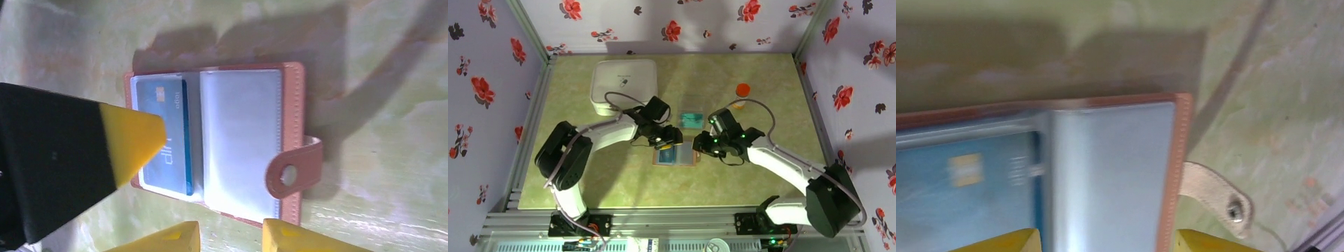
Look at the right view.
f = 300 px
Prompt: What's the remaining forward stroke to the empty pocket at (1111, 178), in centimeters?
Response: 3.8 cm in the pointing direction.

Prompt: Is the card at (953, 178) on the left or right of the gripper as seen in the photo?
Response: I'd say left.

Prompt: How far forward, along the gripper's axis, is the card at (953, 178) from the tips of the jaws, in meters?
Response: About 0.005 m.

